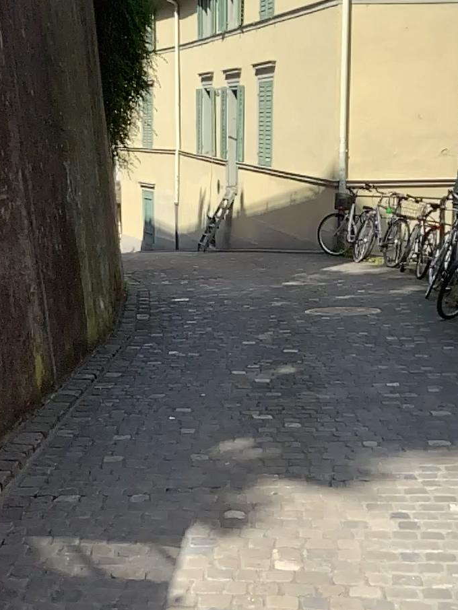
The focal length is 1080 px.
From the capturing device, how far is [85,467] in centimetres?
481

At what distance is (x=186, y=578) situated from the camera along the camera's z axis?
3.54 metres

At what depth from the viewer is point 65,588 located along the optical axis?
346cm

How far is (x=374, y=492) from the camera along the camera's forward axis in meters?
4.40

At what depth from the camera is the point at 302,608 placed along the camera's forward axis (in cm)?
330

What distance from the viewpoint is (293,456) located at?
16.3 feet

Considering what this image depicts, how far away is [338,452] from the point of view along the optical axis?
5029 millimetres
